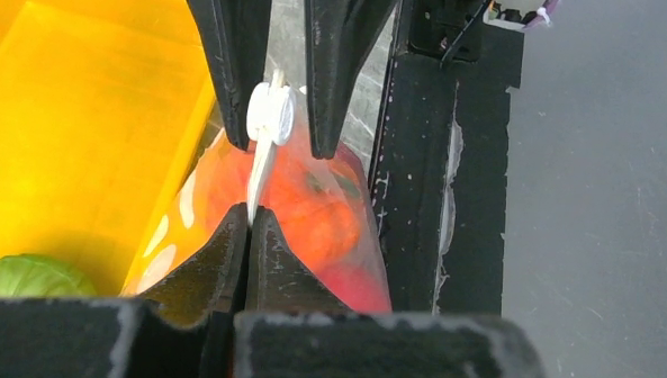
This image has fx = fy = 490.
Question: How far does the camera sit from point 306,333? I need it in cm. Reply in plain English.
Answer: From the viewpoint of this photo, point 306,333 is 3.4 centimeters away.

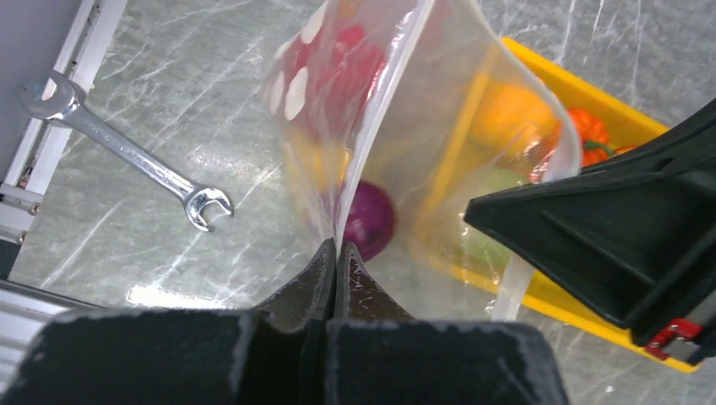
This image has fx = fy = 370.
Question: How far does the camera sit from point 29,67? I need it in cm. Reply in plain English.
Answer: From the viewpoint of this photo, point 29,67 is 34.3 centimeters away.

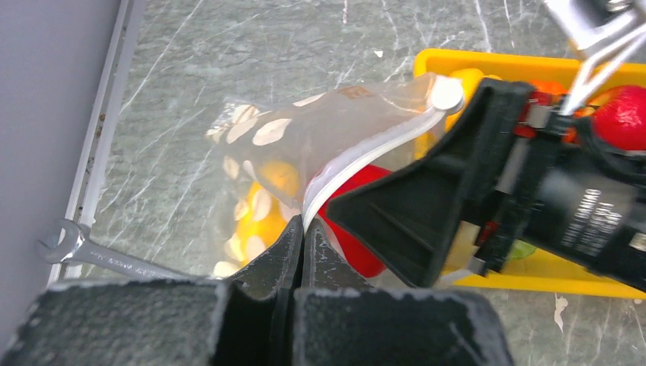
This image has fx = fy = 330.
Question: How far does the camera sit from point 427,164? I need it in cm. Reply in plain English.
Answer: From the viewpoint of this photo, point 427,164 is 15.4 centimeters away.

